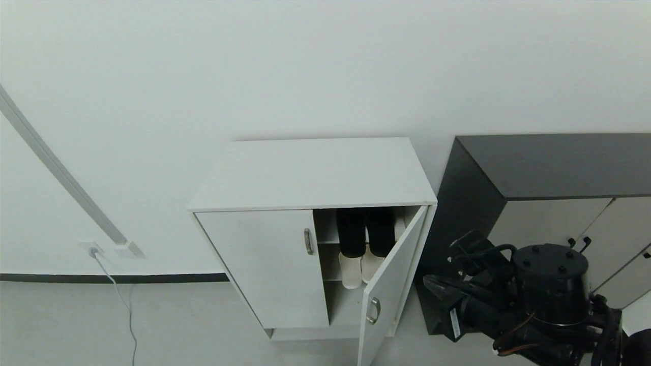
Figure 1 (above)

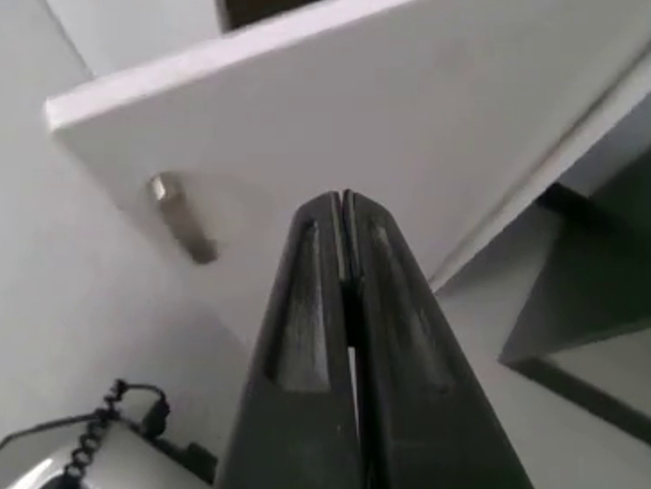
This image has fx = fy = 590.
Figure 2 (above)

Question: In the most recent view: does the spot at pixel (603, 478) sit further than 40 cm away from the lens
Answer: Yes

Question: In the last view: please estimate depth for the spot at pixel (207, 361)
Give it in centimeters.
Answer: The camera is 96.2 cm from the spot at pixel (207, 361).

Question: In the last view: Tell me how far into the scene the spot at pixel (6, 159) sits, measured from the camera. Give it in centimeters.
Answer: The camera is 106.8 cm from the spot at pixel (6, 159).

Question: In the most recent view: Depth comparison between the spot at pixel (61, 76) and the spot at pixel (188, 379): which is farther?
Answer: The more distant is the spot at pixel (61, 76).

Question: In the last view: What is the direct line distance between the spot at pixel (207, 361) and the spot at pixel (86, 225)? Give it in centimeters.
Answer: Around 33.2 cm, point to point.

